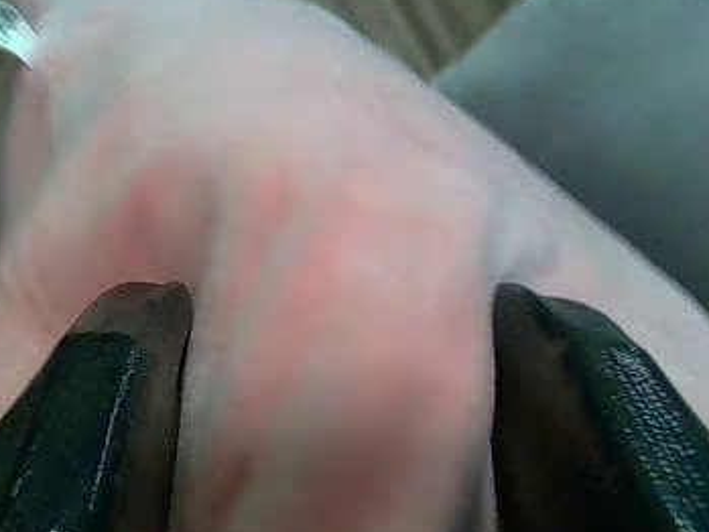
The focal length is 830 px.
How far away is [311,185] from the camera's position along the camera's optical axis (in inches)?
3.74

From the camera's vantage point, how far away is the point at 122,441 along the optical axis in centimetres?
6.7

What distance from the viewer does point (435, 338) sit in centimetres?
8.3

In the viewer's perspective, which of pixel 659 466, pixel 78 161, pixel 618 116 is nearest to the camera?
pixel 659 466

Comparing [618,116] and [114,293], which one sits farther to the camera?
[618,116]

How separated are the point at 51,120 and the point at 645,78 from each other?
0.379m

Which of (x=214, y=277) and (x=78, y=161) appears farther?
(x=78, y=161)

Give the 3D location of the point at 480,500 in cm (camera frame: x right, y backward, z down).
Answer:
(1.2, -8.0, 2.2)

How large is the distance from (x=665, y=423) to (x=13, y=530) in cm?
5.3

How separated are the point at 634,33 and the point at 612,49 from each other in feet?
0.048

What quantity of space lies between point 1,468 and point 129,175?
0.058 metres

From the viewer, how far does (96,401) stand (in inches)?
2.68

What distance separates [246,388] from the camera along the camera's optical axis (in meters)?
0.082

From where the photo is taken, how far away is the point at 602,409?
74 millimetres

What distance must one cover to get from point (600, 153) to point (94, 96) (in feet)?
1.193

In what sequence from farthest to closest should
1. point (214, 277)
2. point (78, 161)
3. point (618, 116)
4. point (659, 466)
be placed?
point (618, 116), point (78, 161), point (214, 277), point (659, 466)

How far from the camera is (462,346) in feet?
0.275

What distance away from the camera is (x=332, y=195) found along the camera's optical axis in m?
0.094

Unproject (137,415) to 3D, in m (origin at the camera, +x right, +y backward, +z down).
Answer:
(-0.018, -0.069, 0.013)

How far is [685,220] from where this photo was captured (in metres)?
0.453

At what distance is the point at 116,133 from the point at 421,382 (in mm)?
68

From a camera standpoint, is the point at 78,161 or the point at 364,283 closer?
the point at 364,283

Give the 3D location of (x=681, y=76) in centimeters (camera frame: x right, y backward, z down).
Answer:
(17.1, -45.1, -10.0)
